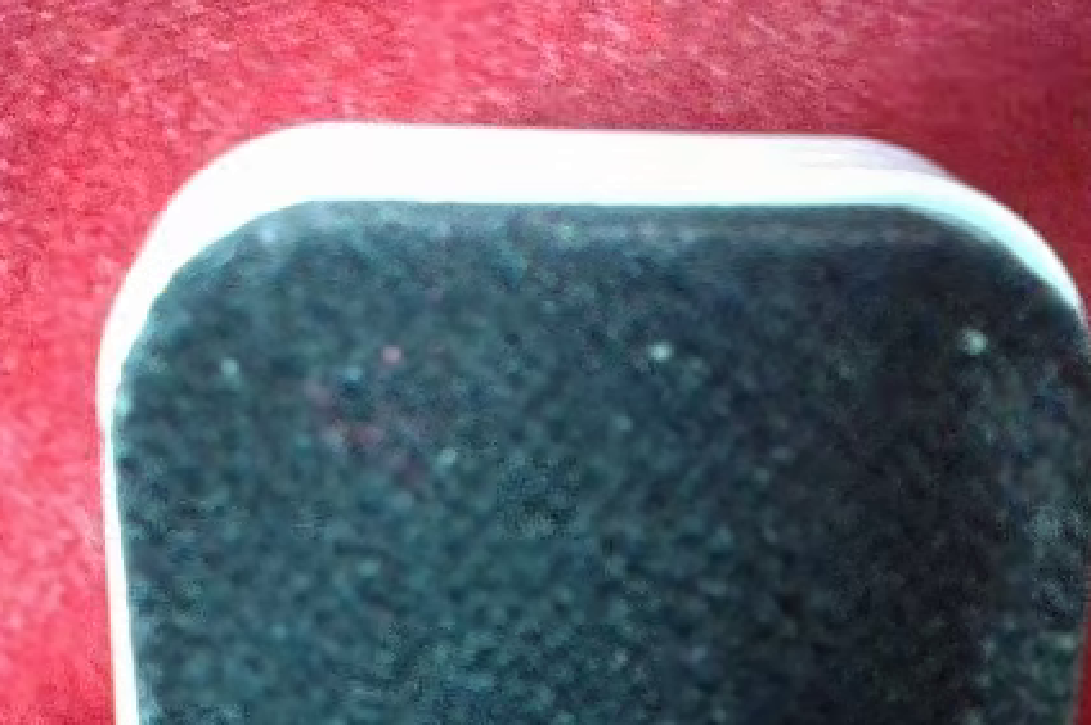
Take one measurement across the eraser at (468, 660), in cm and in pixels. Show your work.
Physical size ≈ 5.3 cm
Edges: (114, 660), (1079, 660)
Apparent size = 1079 - 114 = 965 px
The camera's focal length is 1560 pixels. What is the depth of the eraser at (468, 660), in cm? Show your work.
Depth = focal length · physical size / apparent size = 1560 · 5.3 / 965 = 8.6 cm
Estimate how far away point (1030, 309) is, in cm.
8.1
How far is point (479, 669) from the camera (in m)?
0.084
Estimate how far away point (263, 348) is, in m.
0.078
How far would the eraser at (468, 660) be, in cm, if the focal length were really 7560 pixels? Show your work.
Depth = focal length · physical size / apparent size = 7560 · 5.3 / 965 = 41.5 cm
